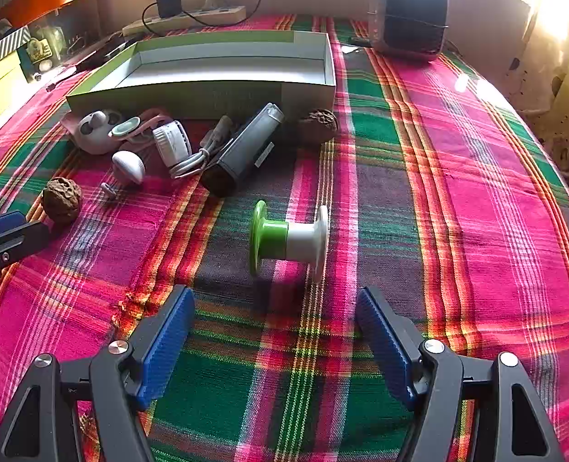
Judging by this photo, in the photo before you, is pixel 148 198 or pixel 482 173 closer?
pixel 148 198

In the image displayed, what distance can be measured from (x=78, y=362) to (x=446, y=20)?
0.482m

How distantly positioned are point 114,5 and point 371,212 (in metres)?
0.775

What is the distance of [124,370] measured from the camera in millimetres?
63

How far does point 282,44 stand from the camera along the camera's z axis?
269 mm

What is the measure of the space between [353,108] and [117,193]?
19.5cm

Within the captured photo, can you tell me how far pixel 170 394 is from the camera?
0.318ft

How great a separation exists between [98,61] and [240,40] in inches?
9.96

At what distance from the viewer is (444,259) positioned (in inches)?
5.37

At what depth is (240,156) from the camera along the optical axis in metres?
0.146

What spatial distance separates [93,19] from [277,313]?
770 mm

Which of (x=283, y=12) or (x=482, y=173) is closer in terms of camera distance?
(x=482, y=173)

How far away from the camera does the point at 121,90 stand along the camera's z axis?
0.586ft

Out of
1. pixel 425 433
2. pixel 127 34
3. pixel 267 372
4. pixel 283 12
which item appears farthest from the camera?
pixel 283 12

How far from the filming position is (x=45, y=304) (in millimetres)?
112

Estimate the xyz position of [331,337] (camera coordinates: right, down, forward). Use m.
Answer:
(0.021, 0.046, 0.115)

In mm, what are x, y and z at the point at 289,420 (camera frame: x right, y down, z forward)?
(3, 76, 94)

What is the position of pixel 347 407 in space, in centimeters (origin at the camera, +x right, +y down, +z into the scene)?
(2.6, 7.2, 9.7)

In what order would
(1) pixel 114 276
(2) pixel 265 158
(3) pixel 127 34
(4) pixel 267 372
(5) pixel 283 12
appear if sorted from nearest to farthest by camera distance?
(4) pixel 267 372 < (1) pixel 114 276 < (2) pixel 265 158 < (3) pixel 127 34 < (5) pixel 283 12

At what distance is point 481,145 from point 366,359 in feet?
0.714

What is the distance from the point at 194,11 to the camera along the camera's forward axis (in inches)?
16.53

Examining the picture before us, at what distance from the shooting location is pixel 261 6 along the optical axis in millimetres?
462

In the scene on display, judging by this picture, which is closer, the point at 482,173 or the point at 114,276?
the point at 114,276
